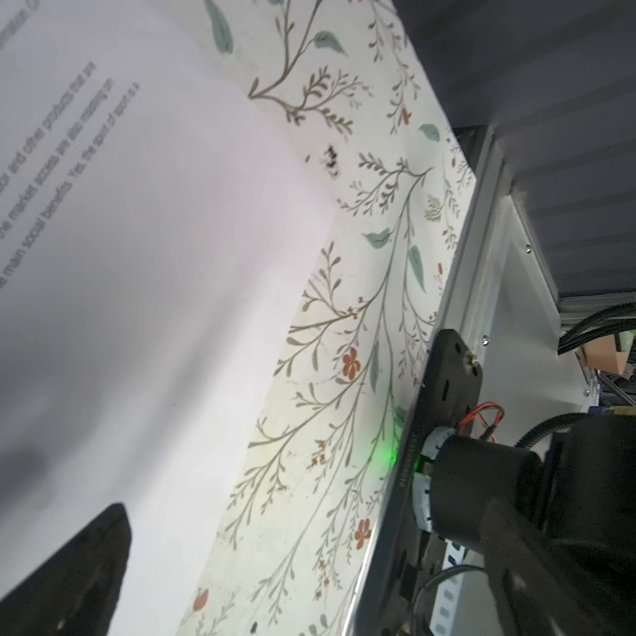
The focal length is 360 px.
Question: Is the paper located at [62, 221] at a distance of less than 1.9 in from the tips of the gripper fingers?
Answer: No.

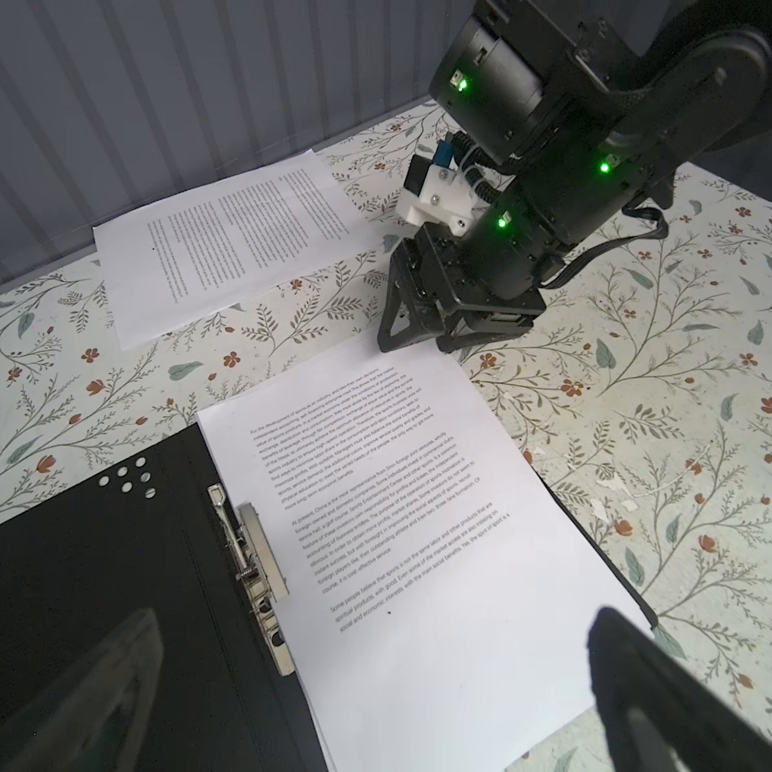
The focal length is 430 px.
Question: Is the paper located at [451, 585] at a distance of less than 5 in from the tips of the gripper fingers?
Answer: No.

